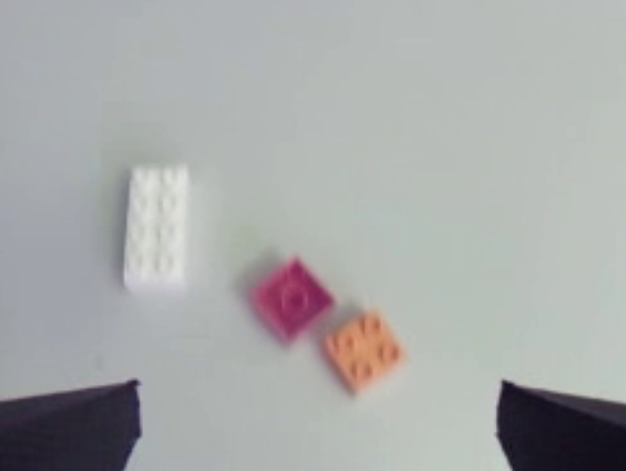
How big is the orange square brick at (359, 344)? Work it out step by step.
Real span ≈ 3.2 cm
Edge pixels: (345, 323), (381, 377)
Apparent span = √((381 − 345)² + (377 − 323)²) = 65 px
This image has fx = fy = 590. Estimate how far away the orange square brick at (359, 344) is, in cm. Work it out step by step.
Distance from the camera = focal length × real span / apparent span = 590 × 3.2 / 65 = 29.0 cm
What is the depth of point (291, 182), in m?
0.33
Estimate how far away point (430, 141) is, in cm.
34.8
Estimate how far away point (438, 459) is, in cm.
28.6
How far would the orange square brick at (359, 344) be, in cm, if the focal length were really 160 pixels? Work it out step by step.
Distance from the camera = focal length × real span / apparent span = 160 × 3.2 / 65 = 7.9 cm
